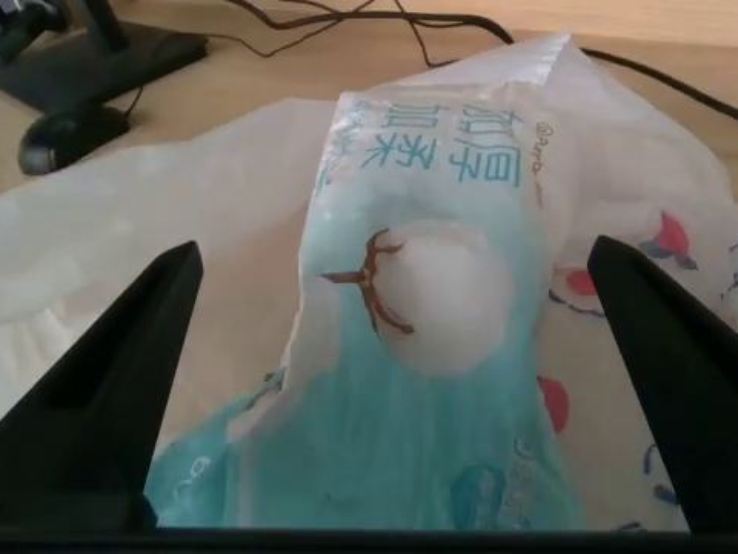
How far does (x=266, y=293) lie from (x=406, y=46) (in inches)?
13.27

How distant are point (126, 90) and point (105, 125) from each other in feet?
0.35

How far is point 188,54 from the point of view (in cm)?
57.8

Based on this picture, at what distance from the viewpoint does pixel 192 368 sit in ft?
0.76

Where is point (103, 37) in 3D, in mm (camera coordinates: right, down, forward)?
(-313, -282, 584)

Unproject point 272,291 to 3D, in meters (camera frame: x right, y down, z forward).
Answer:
(-0.050, 0.008, 0.264)

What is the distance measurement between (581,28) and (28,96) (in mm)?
559

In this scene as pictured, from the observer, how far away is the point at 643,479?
0.534 feet

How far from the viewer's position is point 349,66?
506 mm

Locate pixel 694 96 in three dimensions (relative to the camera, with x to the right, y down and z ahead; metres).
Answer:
(0.230, -0.128, 0.354)

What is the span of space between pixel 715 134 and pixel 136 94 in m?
0.54

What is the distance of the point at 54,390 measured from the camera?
77 mm

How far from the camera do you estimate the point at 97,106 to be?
474 mm

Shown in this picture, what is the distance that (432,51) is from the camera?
0.47 meters

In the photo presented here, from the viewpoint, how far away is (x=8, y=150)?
18.03 inches

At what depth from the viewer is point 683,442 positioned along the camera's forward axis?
0.294ft
